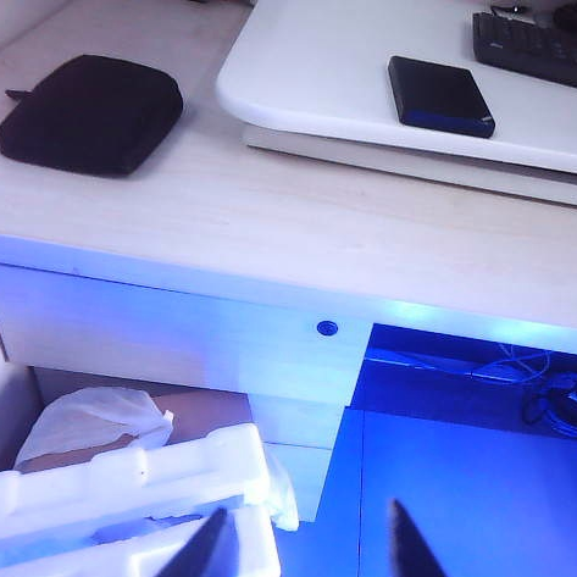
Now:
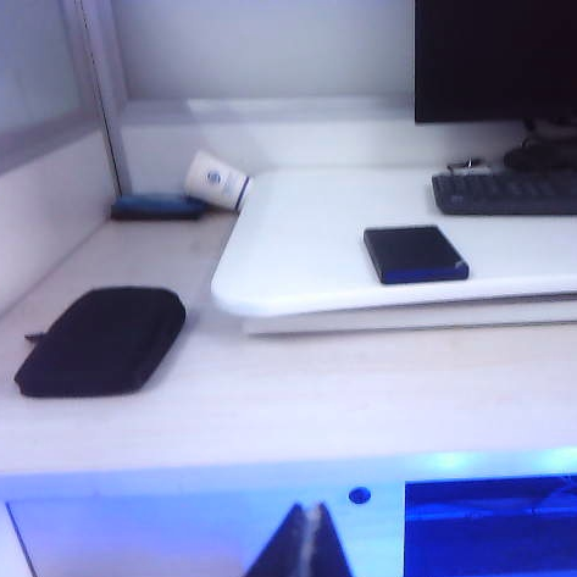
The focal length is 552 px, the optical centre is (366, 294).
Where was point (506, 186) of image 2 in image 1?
[551, 45]
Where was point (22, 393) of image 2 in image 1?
[1, 152]
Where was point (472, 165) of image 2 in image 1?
[518, 12]
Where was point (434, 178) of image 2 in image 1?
[476, 17]
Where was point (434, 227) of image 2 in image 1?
[466, 72]
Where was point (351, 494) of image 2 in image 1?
[320, 325]
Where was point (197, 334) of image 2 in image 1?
[192, 132]
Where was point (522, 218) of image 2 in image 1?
[558, 86]
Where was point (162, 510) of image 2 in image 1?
[135, 301]
